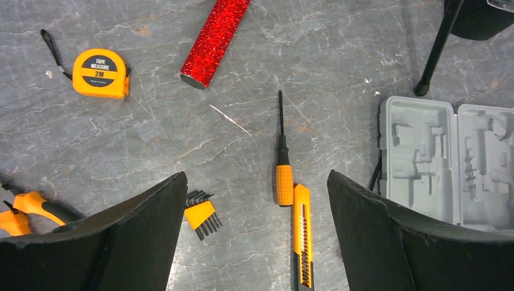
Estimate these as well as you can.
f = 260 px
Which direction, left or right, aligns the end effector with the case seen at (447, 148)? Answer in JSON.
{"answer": "right"}
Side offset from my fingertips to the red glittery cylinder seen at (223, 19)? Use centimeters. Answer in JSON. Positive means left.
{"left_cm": 4.5}
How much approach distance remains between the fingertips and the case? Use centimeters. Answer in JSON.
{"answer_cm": 17.0}
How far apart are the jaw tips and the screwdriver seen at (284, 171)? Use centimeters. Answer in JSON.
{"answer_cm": 20.3}
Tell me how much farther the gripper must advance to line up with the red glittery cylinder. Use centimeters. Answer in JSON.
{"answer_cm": 25.9}
